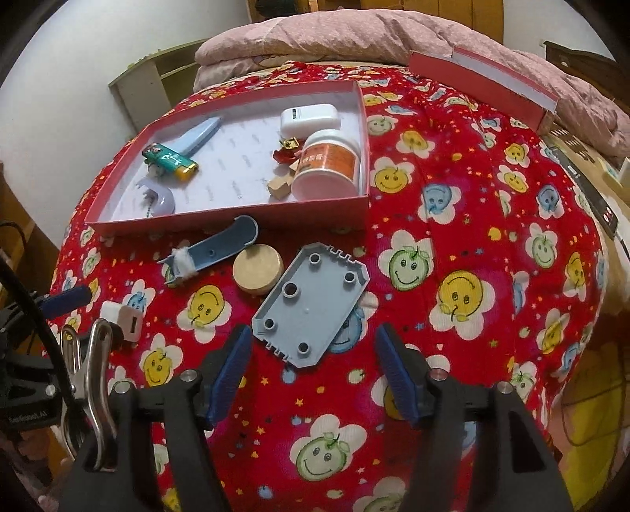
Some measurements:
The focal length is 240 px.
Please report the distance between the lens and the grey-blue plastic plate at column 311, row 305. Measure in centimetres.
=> ~13.4cm
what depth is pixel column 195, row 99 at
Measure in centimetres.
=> ~41.6cm
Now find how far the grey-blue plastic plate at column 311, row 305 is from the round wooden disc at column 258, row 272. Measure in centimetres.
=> ~3.6cm
